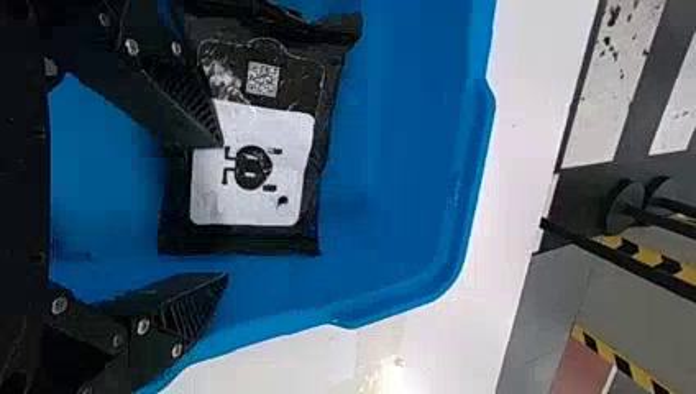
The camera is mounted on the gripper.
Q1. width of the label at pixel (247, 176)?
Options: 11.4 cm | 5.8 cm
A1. 5.8 cm

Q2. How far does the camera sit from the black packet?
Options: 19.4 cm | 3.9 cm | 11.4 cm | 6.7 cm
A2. 19.4 cm

